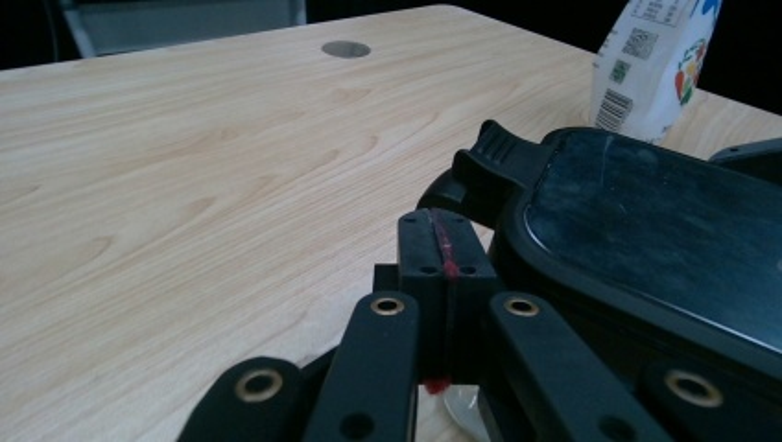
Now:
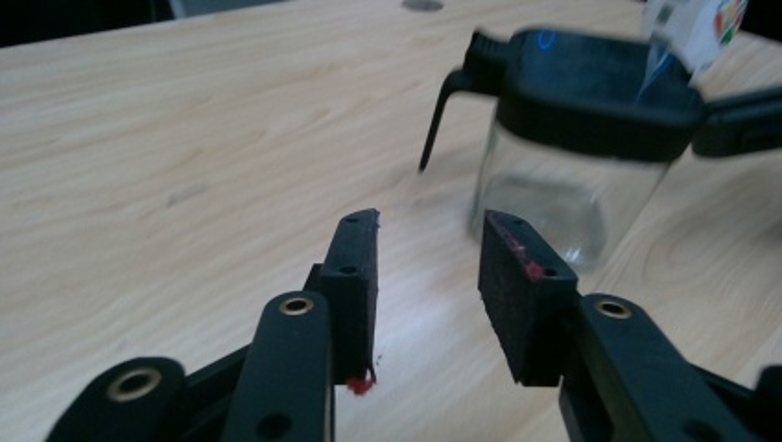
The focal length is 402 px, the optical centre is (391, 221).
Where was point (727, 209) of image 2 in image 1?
hidden
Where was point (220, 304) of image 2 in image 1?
out of view
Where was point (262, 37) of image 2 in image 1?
[140, 93]
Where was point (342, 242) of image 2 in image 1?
on the gripper
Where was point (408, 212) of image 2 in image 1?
hidden
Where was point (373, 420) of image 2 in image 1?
out of view
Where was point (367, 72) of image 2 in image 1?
[273, 139]
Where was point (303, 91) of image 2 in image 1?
[182, 169]
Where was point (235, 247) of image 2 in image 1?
out of view
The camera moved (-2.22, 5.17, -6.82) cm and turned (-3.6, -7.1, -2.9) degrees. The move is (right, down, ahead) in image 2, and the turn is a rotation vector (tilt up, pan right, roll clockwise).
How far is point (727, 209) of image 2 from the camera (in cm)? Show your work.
Match in image 1: hidden, so can't triangulate
Depth ≈ 23.4 cm
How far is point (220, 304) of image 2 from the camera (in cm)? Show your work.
Match in image 1: out of view, so can't triangulate
Depth ≈ 17.9 cm
